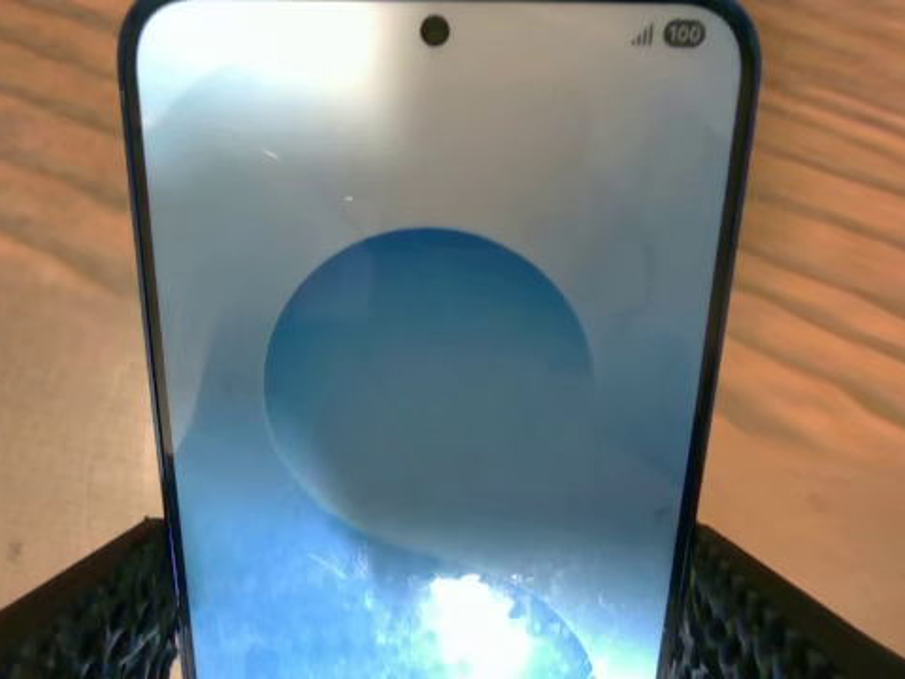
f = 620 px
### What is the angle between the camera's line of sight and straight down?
16°

